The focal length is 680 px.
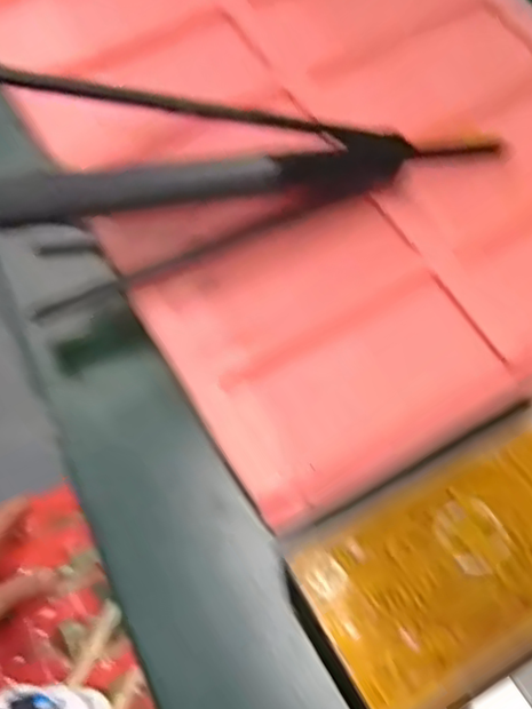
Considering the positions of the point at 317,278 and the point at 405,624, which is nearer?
the point at 405,624

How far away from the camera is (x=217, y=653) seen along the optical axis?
0.40m

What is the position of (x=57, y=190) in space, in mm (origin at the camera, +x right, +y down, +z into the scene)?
(-105, -81, 383)

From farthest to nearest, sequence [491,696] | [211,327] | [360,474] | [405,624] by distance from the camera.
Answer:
[211,327] > [360,474] > [405,624] > [491,696]

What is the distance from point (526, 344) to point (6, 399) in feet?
3.89

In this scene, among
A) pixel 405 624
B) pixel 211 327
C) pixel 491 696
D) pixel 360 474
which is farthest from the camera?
pixel 211 327

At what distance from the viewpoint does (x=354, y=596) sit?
0.36 meters

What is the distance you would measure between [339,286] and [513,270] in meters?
0.12

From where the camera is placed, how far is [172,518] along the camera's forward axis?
0.43 metres

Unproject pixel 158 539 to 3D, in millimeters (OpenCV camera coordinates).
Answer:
(-66, 117, 426)

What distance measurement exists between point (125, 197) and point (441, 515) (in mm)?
249

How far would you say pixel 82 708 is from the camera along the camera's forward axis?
531 millimetres

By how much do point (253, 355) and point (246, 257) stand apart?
0.07 metres

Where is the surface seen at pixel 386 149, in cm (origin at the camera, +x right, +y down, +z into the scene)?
(8.3, -13.5, 47.7)

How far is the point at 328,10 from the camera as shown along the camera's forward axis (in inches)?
22.85

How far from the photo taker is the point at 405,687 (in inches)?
12.97

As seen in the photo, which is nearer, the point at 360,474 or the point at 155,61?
the point at 360,474

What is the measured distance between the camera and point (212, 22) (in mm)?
586

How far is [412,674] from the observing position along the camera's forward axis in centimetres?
33.2

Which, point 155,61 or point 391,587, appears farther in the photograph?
point 155,61

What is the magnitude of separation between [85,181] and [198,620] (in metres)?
0.26

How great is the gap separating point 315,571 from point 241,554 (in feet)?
0.21

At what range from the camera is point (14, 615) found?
0.61 meters
